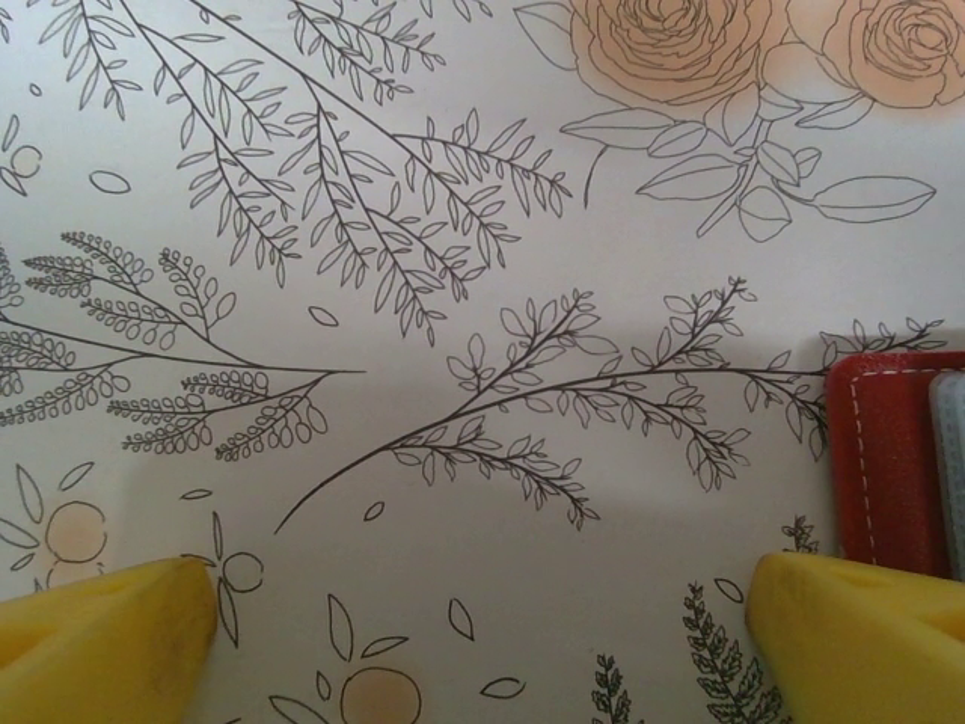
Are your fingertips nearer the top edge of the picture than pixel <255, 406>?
no

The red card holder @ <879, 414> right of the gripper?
yes

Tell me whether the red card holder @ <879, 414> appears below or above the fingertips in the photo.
above

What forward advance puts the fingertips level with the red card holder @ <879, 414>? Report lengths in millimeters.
roughly 8 millimeters

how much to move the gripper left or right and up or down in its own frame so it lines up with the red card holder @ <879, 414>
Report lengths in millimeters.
right: 58 millimeters / up: 26 millimeters

